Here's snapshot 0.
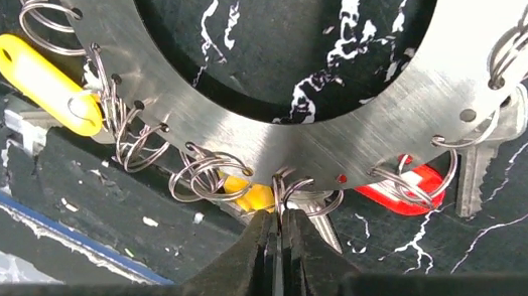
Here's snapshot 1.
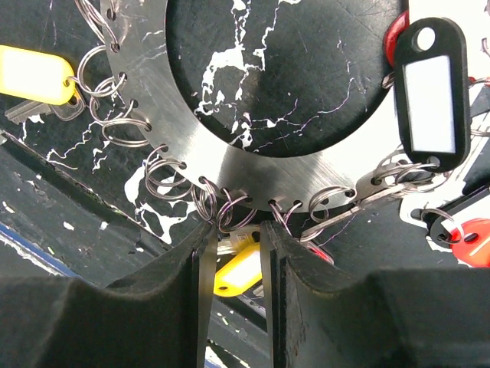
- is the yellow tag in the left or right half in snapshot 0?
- left
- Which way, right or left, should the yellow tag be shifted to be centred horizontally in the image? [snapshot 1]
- right
